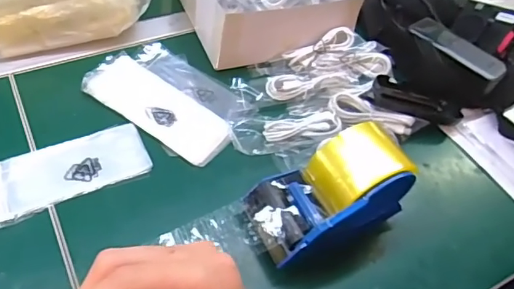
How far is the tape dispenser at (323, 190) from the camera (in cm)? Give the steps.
Endpoints: (259, 243), (403, 151)
Physical size ~ 16.2 cm
Size in pixels = sqrt((403 - 259)**2 + (243 - 151)**2) = 171 px
Focal length ~ 490 px
Depth = focal length * physical size / size in pixels = 490 * 16.2 / 171 = 46.4 cm
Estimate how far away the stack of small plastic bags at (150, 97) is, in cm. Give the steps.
Endpoints: (106, 58), (230, 142)
Physical size ~ 18.1 cm
Size in pixels = sqrt((230 - 106)**2 + (142 - 58)**2) = 150 px
Depth = focal length * physical size / size in pixels = 490 * 18.1 / 150 = 59.1 cm
